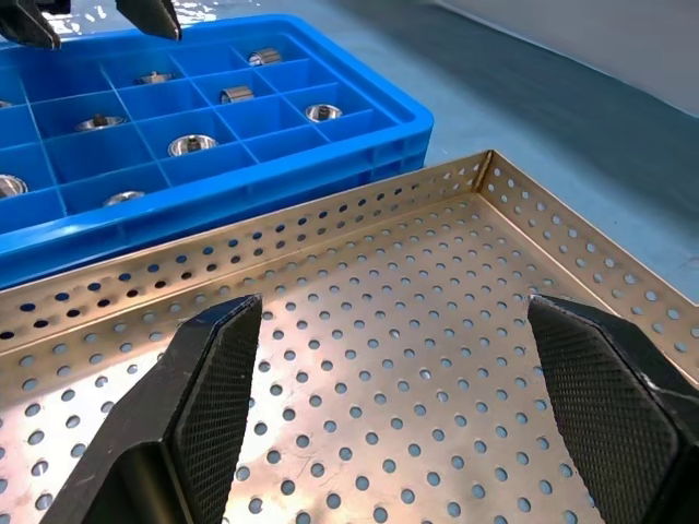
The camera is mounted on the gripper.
Depth to pixel x=234, y=357, please. I need it in meters. Maybe 0.082m.
Is distance camera to pixel x=655, y=280 smaller than 0.1m? True or false? False
How far off is pixel x=71, y=175 from whoever took this picture in meters? 0.293m, roughly.
Give the 3D distance separating pixel x=655, y=280 and pixel x=164, y=275. I need it in meters. Best guess: 0.285m.
What's the distance from my viewpoint to pixel x=514, y=488 in meters? Around 0.198m.
